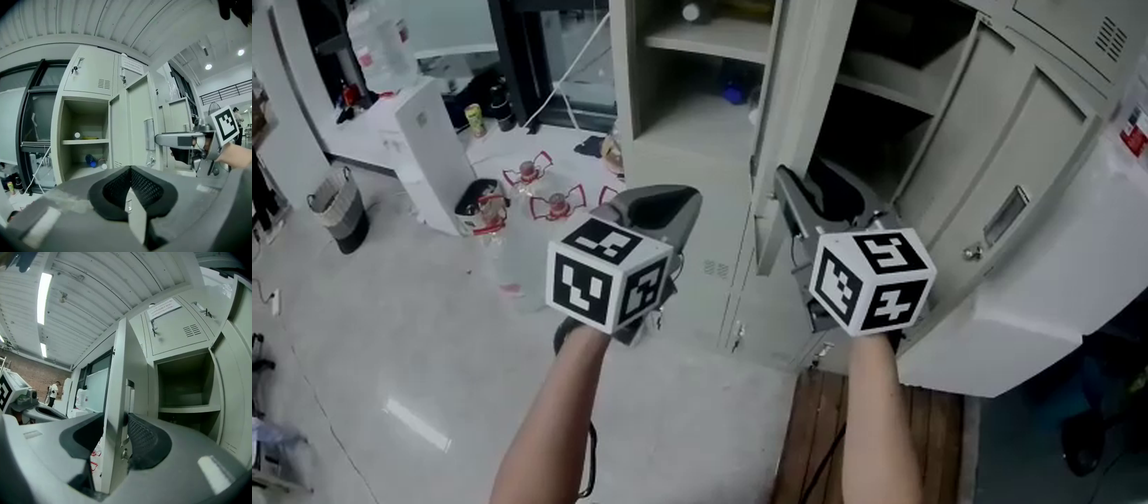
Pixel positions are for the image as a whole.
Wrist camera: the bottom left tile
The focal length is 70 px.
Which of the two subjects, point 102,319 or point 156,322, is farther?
point 102,319

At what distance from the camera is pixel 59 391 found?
332.4 centimetres

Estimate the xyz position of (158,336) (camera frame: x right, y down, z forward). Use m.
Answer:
(0.173, -0.213, 0.351)

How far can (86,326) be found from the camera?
1.590 meters

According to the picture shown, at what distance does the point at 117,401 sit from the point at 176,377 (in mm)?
656

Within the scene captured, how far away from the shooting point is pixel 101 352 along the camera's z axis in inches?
91.18

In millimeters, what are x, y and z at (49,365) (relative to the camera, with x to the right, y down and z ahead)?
(-4475, -737, 3062)

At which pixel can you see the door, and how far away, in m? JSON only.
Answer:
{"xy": [118, 365], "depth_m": 0.114}

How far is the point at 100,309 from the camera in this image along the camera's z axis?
3.884 ft

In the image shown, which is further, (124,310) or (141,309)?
(124,310)

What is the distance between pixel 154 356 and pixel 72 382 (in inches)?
160.17

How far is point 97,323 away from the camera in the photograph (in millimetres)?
1522

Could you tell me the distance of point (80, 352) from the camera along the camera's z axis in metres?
2.726

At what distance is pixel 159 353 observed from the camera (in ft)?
1.080

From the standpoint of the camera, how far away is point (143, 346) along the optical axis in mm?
399

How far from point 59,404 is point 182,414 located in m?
4.174

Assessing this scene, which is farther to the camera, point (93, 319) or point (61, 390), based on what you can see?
point (61, 390)

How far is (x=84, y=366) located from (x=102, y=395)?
2348 millimetres
